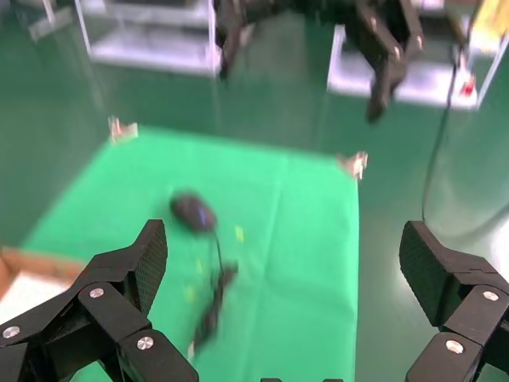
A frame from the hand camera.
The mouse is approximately 5.3 cm in width.
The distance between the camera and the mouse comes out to 65.2 cm.
